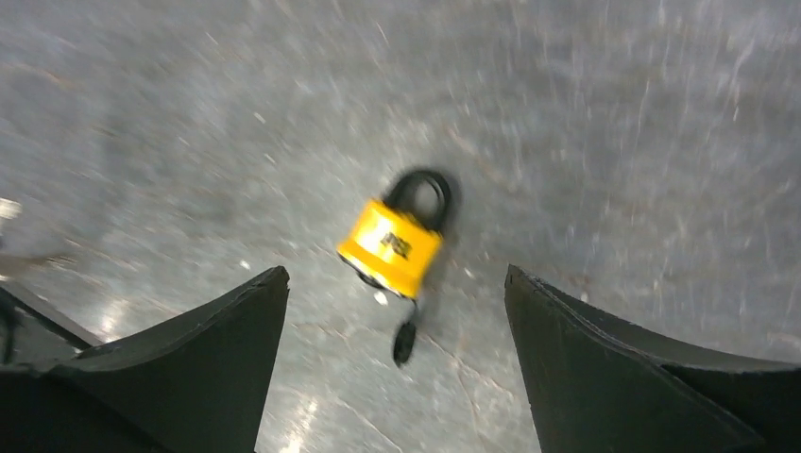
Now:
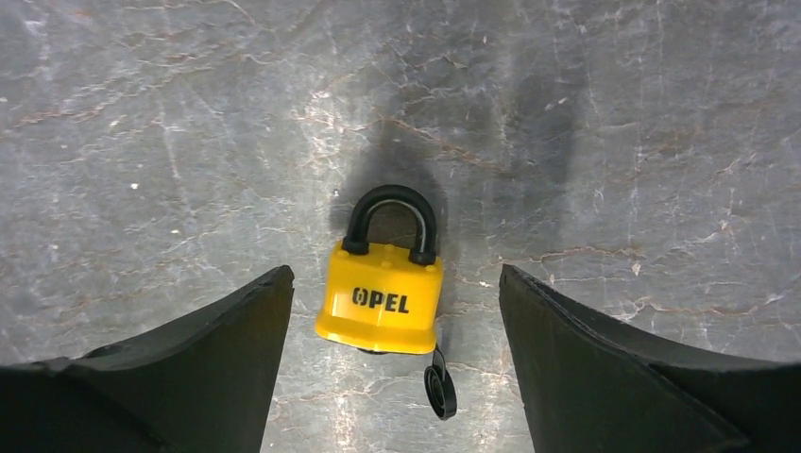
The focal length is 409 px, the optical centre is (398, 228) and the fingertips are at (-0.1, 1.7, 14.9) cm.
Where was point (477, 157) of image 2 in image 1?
[494, 173]
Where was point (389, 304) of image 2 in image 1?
[397, 246]
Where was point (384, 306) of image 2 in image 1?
[393, 246]
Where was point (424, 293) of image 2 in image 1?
[423, 249]
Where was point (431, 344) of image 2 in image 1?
[414, 291]
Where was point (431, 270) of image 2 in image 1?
[434, 234]
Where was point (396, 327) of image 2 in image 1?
[394, 267]
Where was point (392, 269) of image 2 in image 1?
[408, 223]
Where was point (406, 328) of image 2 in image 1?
[401, 271]
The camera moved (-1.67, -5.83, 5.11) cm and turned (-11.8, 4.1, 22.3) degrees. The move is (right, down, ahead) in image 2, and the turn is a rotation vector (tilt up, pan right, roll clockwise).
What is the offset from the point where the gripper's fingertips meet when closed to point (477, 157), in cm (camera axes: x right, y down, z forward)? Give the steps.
Same point in image 1: (494, 173)
Lens distortion: small
Corrected for the turn = (494, 173) rotated by (11.8, -4.1, -22.3) degrees = (423, 58)
Shift in y = 58 - 157 = -99 px
Pixels from centre = 58 - 228 = -170 px
Depth = (focal length * move down - pixels from centre * move ahead) / shift = (409 * (-5.83) - (-170) * 5.11) / (-99) = (-2384.47 - (-868.7)) / (-99) = -1515.77 / (-99) = 15.3 cm
Right of the camera = (x - centre x) * depth / focal length = (477 - 398) * 15.3 / 409 = 3.0 cm
Down from the camera = (y - centre y) * depth / focal length = (157 - 228) * 15.3 / 409 = -2.7 cm
Offset = (right, down, depth) - fingertips = (3.0, -2.7, 15.3) - (-0.1, 1.7, 14.9) = (3.1, -4.4, 0.4) cm
Between the fingers? no
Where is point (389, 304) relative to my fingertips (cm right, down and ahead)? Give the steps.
Same point in image 1: (397, 246)
Lens distortion: small
Corrected for the turn = (397, 246) rotated by (11.8, -4.1, -22.3) degrees = (359, 168)
Shift in y = 168 - 304 = -136 px
Pixels from centre = 168 - 228 = -60 px
Depth = (focal length * move down - pixels from centre * move ahead) / shift = (409 * (-5.83) - (-60) * 5.11) / (-136) = (-2384.47 - (-306.6)) / (-136) = -2077.87 / (-136) = 15.3 cm
Right of the camera = (x - centre x) * depth / focal length = (389 - 398) * 15.3 / 409 = -0.3 cm
Down from the camera = (y - centre y) * depth / focal length = (304 - 228) * 15.3 / 409 = 2.8 cm
Offset = (right, down, depth) - fingertips = (-0.3, 2.8, 15.3) - (-0.1, 1.7, 14.9) = (-0.2, 1.1, 0.4) cm
Between the fingers? yes
